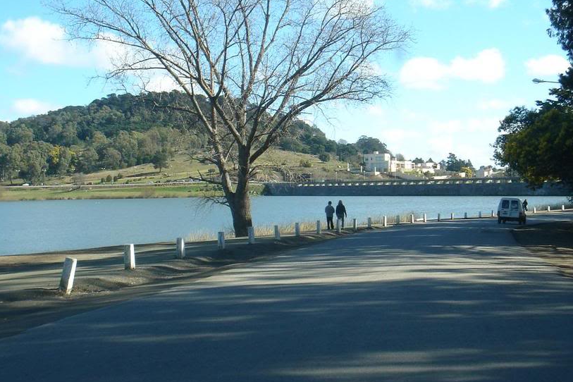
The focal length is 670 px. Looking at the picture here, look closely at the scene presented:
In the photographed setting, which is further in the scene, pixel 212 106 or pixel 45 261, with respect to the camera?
pixel 212 106

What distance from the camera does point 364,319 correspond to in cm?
965

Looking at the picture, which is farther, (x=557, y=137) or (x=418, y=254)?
(x=557, y=137)

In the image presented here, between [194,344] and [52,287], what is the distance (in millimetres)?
7521

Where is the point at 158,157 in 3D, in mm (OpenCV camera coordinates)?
(-13756, -3599, 72424)

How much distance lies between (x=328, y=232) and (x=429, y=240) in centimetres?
846

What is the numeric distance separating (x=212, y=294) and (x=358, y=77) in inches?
748

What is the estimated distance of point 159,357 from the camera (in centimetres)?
772

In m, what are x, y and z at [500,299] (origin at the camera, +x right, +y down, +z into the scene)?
(3.68, 1.87, 11.48)

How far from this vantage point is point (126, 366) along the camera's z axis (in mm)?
7390

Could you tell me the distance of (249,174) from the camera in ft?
104

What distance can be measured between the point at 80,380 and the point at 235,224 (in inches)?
1013

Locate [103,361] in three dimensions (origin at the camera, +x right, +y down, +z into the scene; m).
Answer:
(-2.07, 1.93, 7.70)

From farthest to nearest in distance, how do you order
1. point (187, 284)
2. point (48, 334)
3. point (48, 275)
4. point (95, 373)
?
point (48, 275), point (187, 284), point (48, 334), point (95, 373)

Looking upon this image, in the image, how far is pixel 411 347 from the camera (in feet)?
25.9

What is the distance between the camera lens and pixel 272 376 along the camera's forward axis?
6816mm

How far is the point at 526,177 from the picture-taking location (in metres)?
40.6

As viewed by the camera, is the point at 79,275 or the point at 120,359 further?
the point at 79,275

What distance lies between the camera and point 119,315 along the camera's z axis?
10.6 m

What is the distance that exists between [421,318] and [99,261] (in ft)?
47.0

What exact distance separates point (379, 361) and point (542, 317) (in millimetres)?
3788

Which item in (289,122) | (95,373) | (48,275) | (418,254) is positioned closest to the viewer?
(95,373)

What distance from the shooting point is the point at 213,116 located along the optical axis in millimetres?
31055
